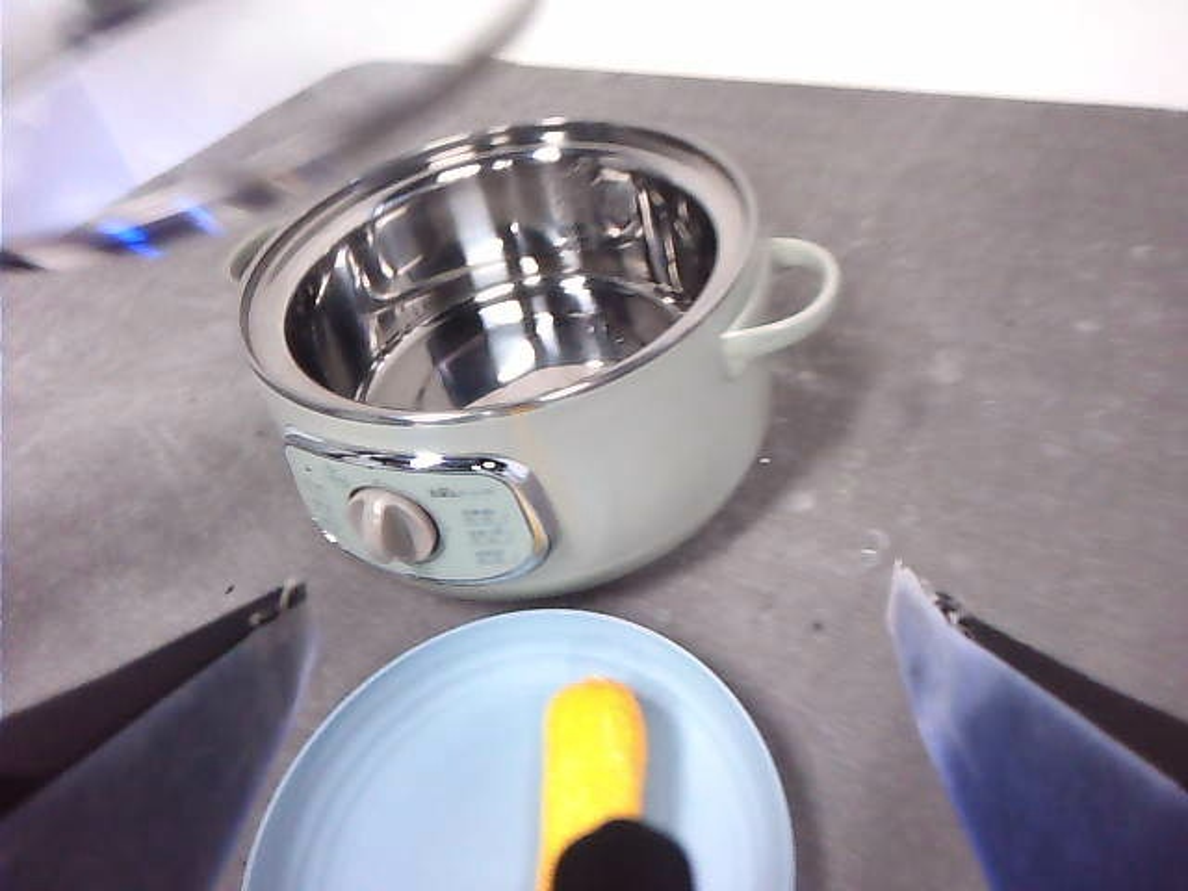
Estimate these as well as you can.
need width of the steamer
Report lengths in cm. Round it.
24

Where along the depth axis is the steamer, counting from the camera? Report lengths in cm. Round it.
34

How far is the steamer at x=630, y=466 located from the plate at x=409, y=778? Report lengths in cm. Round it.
16

